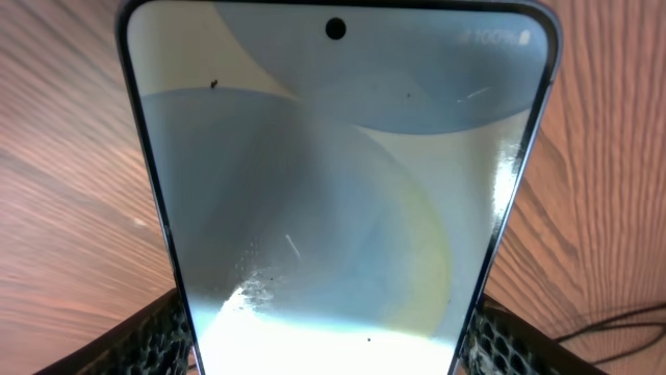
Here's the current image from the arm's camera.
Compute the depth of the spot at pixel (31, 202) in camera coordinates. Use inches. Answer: 5.9 in
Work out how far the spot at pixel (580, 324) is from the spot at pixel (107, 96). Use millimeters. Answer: 428 mm
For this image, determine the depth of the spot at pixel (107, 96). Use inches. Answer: 4.7 in
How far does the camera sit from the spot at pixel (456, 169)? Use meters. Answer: 0.067 m
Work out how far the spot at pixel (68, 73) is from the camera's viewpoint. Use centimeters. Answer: 11.1 cm
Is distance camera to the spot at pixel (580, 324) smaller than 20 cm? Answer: No
